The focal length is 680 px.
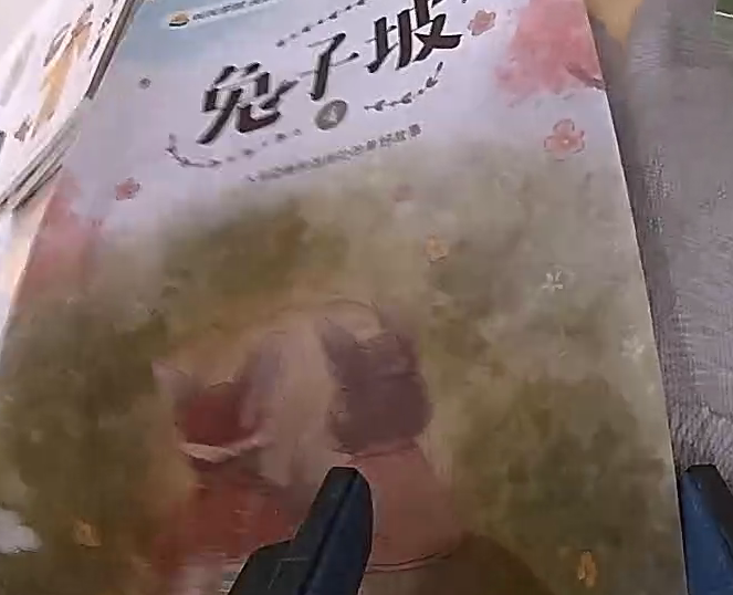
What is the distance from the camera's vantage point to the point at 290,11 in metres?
0.228

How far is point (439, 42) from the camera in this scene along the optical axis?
0.570 feet

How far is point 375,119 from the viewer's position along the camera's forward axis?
178 mm

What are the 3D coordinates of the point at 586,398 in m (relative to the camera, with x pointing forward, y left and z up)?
(0.122, -0.041, -0.019)

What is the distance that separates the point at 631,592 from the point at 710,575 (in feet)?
0.087

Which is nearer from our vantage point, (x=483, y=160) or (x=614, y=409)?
(x=614, y=409)

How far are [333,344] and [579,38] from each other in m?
0.092

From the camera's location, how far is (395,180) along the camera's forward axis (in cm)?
16.6

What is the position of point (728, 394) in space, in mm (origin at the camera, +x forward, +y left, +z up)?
(108, -63, -17)

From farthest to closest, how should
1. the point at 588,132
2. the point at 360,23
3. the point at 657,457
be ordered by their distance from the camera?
the point at 360,23 → the point at 588,132 → the point at 657,457

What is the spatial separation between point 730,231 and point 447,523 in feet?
0.262

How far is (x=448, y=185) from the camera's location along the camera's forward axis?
0.509ft

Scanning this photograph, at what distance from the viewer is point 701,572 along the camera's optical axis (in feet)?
0.287

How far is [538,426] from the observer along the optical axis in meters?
0.126

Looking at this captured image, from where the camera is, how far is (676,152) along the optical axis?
0.125m

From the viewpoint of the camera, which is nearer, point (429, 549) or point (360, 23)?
point (429, 549)

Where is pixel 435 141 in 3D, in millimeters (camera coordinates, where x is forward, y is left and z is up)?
(162, -16, 38)

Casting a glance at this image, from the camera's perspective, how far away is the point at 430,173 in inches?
6.29

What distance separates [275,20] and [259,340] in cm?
12.3

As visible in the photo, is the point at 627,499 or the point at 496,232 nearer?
the point at 627,499

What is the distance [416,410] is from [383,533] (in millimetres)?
27

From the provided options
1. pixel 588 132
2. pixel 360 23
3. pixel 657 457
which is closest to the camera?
pixel 657 457

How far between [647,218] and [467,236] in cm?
3.9
